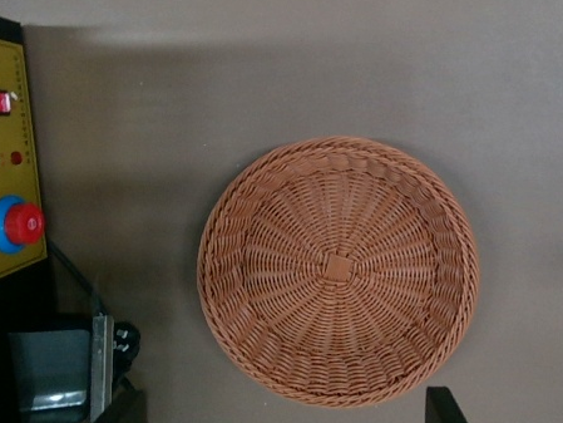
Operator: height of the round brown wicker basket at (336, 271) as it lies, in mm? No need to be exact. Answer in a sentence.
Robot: It stands 57 millimetres high.
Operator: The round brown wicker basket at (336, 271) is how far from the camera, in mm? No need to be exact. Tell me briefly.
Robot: Around 550 millimetres.
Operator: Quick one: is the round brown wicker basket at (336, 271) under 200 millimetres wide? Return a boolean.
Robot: False
